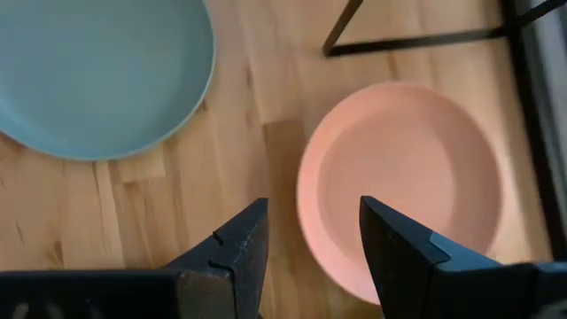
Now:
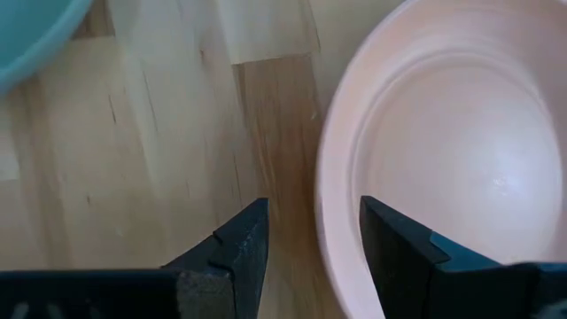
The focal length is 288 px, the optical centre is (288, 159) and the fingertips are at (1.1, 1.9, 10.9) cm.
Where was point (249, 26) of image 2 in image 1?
[271, 104]
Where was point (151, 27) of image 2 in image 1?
[225, 105]
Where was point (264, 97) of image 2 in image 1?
[277, 143]
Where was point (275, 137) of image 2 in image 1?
[280, 163]
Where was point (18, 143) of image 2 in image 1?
[164, 160]
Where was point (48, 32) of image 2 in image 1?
[191, 113]
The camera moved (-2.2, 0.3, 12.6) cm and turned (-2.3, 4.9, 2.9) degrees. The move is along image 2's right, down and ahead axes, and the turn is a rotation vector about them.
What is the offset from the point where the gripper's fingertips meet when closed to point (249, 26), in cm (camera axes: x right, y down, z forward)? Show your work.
Same point in image 1: (271, 104)
Lens distortion: small
With the camera's turn undone = (271, 104) rotated by (2.3, -4.9, -2.9) degrees = (243, 93)
Parallax in y = 93 - 26 = 67 px
Pixels from centre = 93 - 159 = -66 px
Depth = (focal length × move down - pixels from centre × move ahead) / parallax = (288 × 0.3 - (-66) × 12.6) / 67 = (86.4 - (-831.6)) / 67 = 918 / 67 = 13.7 cm
Right of the camera = (x - centre x) × depth / focal length = (249 - 288) × 13.7 / 288 = -1.9 cm
Down from the camera = (y - centre y) × depth / focal length = (26 - 159) × 13.7 / 288 = -6.3 cm
Offset = (right, down, depth) - fingertips = (-1.9, -6.3, 13.7) - (1.1, 1.9, 10.9) = (-3.0, -8.2, 2.8) cm
Is that point where the fingertips would close? no
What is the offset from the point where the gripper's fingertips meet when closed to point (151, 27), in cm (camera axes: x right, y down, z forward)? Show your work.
Same point in image 1: (225, 105)
Lens distortion: small
With the camera's turn undone = (225, 105) rotated by (2.3, -4.9, -2.9) degrees = (195, 96)
Parallax in y = 96 - 27 = 69 px
Pixels from centre = 96 - 159 = -63 px
Depth = (focal length × move down - pixels from centre × move ahead) / parallax = (288 × 0.3 - (-63) × 12.6) / 69 = (86.4 - (-793.8)) / 69 = 880.2 / 69 = 12.8 cm
Right of the camera = (x - centre x) × depth / focal length = (151 - 288) × 12.8 / 288 = -6.1 cm
Down from the camera = (y - centre y) × depth / focal length = (27 - 159) × 12.8 / 288 = -5.9 cm
Offset = (right, down, depth) - fingertips = (-6.1, -5.9, 12.8) - (1.1, 1.9, 10.9) = (-7.2, -7.8, 1.9) cm
Is that point where the fingertips would close? no
